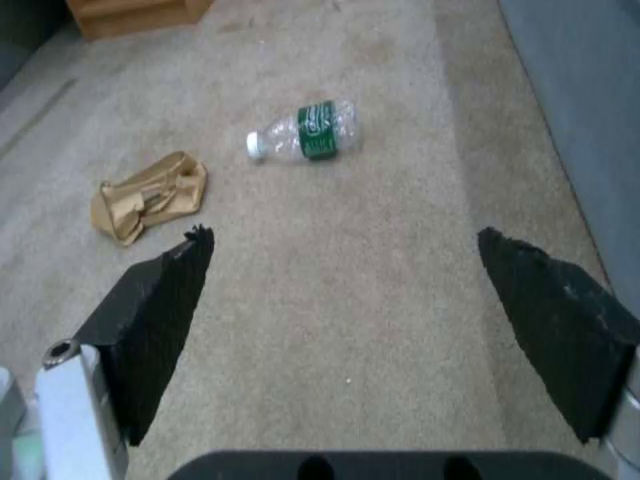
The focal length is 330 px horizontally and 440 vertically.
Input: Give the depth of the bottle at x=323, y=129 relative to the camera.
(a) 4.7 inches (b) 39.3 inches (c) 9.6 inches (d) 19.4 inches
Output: (d) 19.4 inches
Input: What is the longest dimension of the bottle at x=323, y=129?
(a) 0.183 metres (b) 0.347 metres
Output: (a) 0.183 metres
